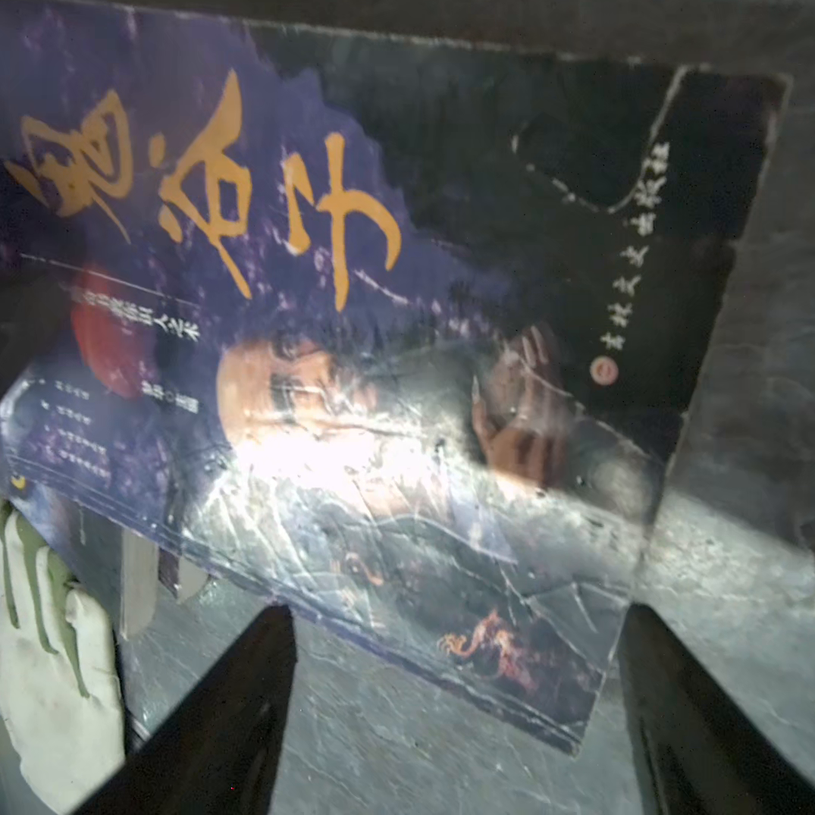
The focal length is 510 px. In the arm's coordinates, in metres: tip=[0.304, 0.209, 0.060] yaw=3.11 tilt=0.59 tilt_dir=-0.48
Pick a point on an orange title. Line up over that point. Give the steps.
Orange title: pixel (338, 209)
Where the gripper would land: (510, 552)
Error right in the picture ≈ -0.043 m
Error up in the picture ≈ 0.073 m
Picture right, in the arm's axes = (cos(yaw), sin(yaw)) = (cos(3.11), sin(3.11)) = (-1.000, 0.032)
Picture up, in the arm's axes = (-sin(yaw), cos(yaw)) = (-0.032, -1.000)
Move = error right × picture right + error up × picture up = -0.043 × (-1.000, 0.032) + 0.073 × (-0.032, -1.000) = (0.041, -0.074) m
Goal = tip + move = (0.304, 0.209) + (0.041, -0.074) = (0.345, 0.135) m
Length of the move = √(0.041² + (-0.074)²) = 0.085 m
Lined up before the move (within 0.02 m)? 0.085 ≥ 0.02, so no
